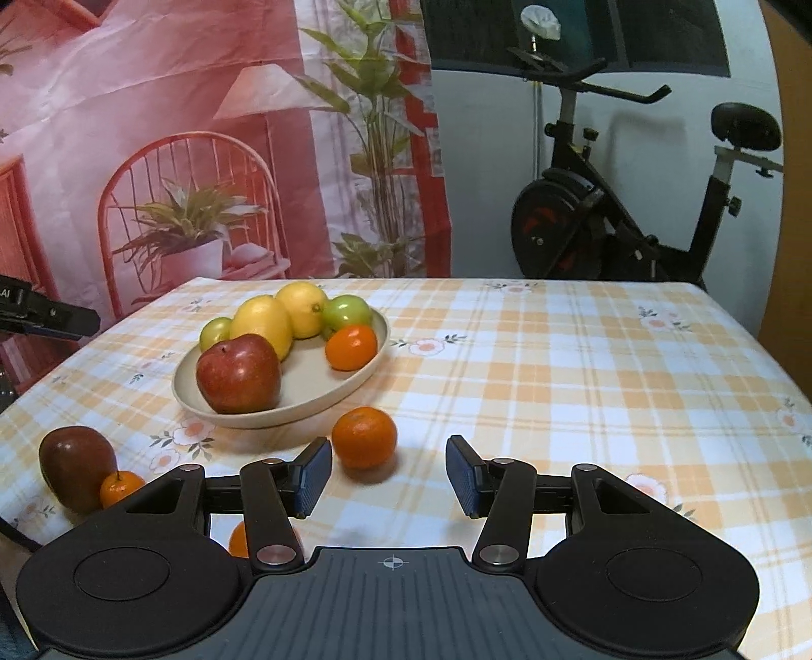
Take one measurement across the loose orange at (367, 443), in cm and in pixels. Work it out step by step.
Actual size ~ 3.7 cm
Edges: (351, 410), (380, 468)
Size in the image = sqrt((380 - 351)**2 + (468 - 410)**2) = 65 px
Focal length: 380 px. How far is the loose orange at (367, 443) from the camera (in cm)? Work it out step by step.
Depth = focal length * actual size / size in the image = 380 * 3.7 / 65 = 21.6 cm
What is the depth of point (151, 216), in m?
0.625
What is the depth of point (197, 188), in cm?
66.0
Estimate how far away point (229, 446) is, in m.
0.248
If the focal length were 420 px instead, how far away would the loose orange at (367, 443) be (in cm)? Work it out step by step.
Depth = focal length * actual size / size in the image = 420 * 3.7 / 65 = 23.9 cm
